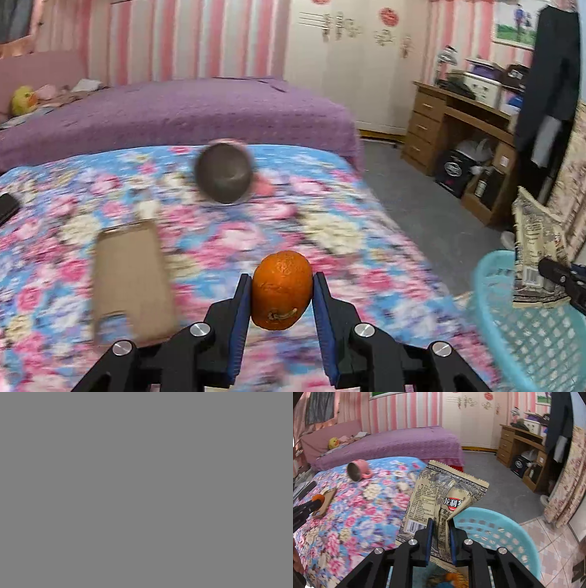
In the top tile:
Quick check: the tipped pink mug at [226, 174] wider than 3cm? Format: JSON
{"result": true}
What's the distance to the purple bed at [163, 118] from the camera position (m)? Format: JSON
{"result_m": 0.864}
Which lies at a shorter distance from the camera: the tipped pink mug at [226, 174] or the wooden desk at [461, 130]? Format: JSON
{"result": "tipped pink mug"}
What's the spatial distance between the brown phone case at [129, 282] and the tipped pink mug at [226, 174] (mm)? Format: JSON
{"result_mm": 189}
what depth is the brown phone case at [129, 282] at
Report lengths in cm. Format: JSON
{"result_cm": 19.3}
